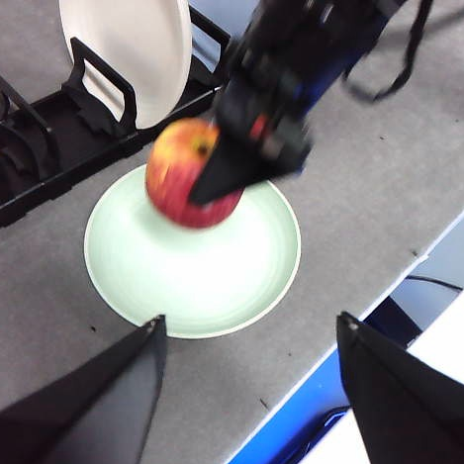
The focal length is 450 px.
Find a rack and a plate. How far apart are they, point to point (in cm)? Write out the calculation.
Rack: at (29, 149), depth ≈ 45.9 cm
Plate: at (191, 252), depth ≈ 43.8 cm
Gap in the image plane ≈ 19.7 cm
Depth gap = 45.9 − 43.8 = 2.1 cm
Total distance = √(gap in the image plane² + depth gap²) = √(19.7² + 2.1²) = 19.8 cm
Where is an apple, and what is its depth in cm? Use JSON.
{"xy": [188, 178], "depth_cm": 29.5}
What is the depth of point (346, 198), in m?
0.50
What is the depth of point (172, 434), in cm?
35.5
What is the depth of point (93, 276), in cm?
39.2
